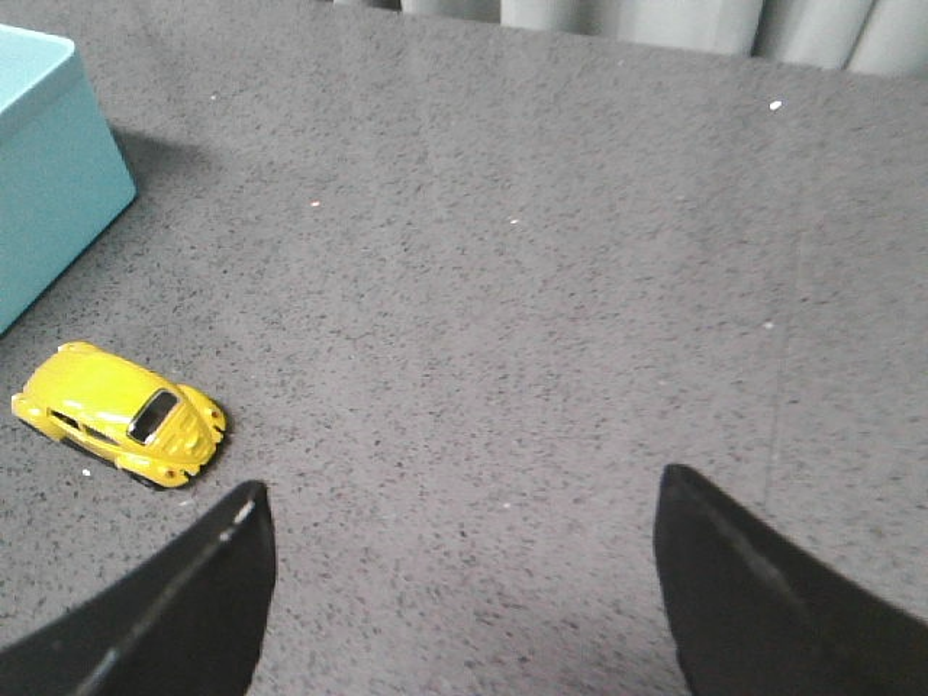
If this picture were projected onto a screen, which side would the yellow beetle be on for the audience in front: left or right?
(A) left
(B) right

(A) left

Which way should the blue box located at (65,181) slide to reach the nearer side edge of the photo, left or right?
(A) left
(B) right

(A) left

